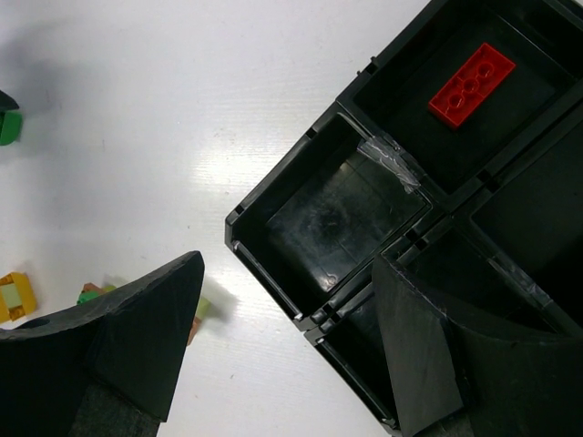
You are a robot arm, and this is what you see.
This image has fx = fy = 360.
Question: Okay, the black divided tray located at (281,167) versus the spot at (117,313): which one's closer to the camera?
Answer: The spot at (117,313) is the nearer one.

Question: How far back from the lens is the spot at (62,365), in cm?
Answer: It's roughly 6.4cm from the lens.

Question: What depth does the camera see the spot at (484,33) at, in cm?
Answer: It's roughly 31.0cm from the lens.

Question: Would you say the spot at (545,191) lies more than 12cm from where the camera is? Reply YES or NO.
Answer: YES.

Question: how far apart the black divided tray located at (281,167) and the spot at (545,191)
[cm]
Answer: About 22.4cm apart.

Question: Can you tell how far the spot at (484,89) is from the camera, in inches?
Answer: It's about 11.5in away.

